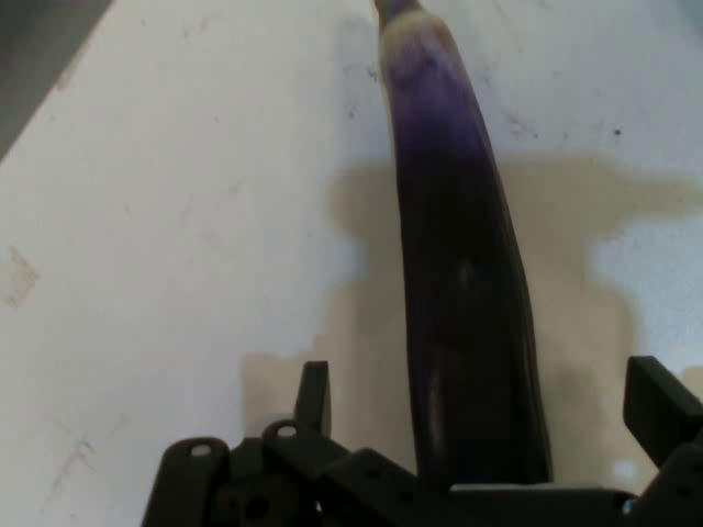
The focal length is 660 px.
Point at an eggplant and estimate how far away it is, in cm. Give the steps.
Location: (479, 428)
Edge pixels: (402, 247), (514, 235)
Span in the image = √((514 - 402)² + (247 - 235)²) = 113 px
Actual span ≈ 3.3 cm
Depth = focal length × actual span / span in the image = 660 × 3.3 / 113 = 19.3 cm
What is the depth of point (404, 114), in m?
0.201
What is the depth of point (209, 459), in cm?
11.8
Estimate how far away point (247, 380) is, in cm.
24.3
